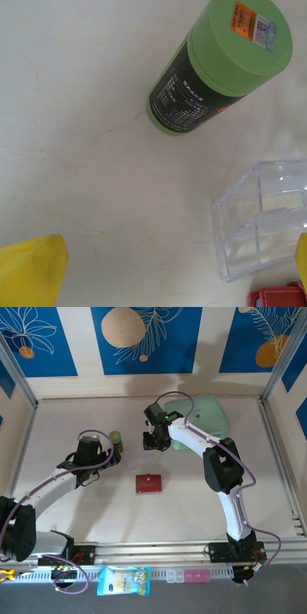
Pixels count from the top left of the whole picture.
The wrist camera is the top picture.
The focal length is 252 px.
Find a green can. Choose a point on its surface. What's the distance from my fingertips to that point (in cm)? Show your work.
Where the fingertips would meet: at (180, 246), depth ≈ 9.4 cm
Green can: at (221, 64), depth ≈ 11.6 cm
Forward = object depth - fingertip depth = 11.6 - 9.4 = 2.2 cm
Right of the fingertips ≈ 1.9 cm
Down from the fingertips ≈ -7.6 cm
Distance = √(forward² + right² + down²) = √(2.2² + 1.9² + (-7.6)²) = 8.1 cm
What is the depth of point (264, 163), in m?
0.24
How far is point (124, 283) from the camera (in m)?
0.17
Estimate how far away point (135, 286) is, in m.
0.17
